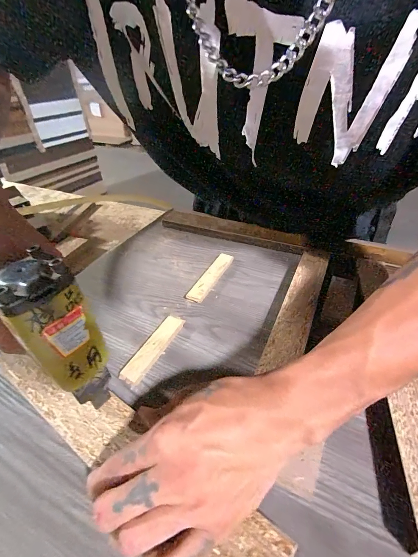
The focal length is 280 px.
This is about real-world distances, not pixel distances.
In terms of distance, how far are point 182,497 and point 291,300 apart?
9.24 inches

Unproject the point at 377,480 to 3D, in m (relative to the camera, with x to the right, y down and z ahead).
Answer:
(0.126, 0.150, 0.211)

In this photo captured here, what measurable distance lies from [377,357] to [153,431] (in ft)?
0.504

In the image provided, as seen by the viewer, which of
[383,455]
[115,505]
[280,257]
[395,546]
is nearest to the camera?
[115,505]

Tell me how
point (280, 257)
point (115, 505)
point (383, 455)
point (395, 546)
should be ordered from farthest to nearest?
point (280, 257) → point (383, 455) → point (395, 546) → point (115, 505)

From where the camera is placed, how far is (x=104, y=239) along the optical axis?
56.3 cm

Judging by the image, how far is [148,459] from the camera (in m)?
0.177

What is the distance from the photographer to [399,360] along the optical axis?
0.186 metres

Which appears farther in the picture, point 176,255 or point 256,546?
point 176,255

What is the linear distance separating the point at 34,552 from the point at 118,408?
9.8 centimetres

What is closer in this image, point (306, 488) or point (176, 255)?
point (306, 488)

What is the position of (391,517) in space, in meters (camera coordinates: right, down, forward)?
(0.123, 0.162, 0.192)

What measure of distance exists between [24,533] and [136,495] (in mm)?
109

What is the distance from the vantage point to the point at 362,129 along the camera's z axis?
0.648 ft

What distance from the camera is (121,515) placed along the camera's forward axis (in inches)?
6.32

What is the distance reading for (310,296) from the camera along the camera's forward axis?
350 mm

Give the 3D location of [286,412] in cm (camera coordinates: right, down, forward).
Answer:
(5.1, 8.8, 18.7)

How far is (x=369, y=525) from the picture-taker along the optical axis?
0.634 feet

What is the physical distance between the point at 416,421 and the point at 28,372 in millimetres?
347

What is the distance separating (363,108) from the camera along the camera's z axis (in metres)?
0.182

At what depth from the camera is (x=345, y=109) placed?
18.4 cm

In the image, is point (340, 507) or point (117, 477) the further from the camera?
point (340, 507)

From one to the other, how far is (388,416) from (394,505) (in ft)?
0.194
